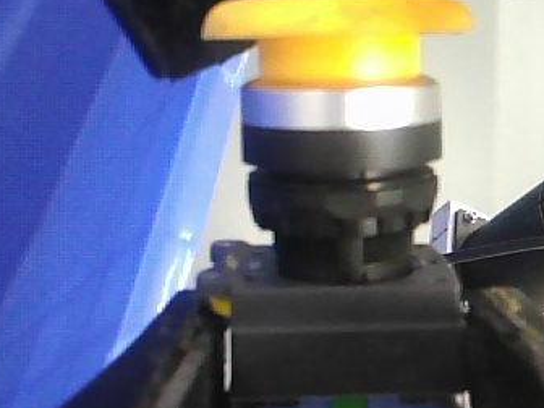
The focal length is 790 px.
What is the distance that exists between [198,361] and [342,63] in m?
0.042

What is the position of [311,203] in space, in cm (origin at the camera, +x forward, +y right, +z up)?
(10.6, 0.5, 0.0)

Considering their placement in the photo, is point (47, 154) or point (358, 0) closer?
point (358, 0)

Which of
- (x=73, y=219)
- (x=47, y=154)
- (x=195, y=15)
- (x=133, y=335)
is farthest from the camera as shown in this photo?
(x=47, y=154)

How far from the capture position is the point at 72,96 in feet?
1.387

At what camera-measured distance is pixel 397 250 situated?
4.36 inches

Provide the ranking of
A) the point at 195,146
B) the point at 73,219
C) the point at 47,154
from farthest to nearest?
the point at 47,154, the point at 73,219, the point at 195,146

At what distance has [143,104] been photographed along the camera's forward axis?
31.8 cm

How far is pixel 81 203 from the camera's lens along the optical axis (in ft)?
1.090

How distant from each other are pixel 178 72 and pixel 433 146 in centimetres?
6.0

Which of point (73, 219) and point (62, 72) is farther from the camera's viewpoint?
point (62, 72)

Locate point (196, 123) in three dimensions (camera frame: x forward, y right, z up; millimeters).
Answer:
(253, -24, 25)

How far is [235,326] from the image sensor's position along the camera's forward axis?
0.107m

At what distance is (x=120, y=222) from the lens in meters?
0.260

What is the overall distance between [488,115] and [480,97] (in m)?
0.047

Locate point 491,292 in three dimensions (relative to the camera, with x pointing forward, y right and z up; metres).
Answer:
(0.114, 0.032, -0.013)

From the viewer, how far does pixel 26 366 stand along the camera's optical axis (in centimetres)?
27.6

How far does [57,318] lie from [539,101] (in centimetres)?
174.7

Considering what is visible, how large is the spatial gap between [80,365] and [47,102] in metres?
0.223

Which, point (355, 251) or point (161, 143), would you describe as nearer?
point (355, 251)

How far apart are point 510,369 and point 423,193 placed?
0.087 ft

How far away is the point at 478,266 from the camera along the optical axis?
504 mm

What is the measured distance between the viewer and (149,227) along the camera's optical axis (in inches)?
9.07
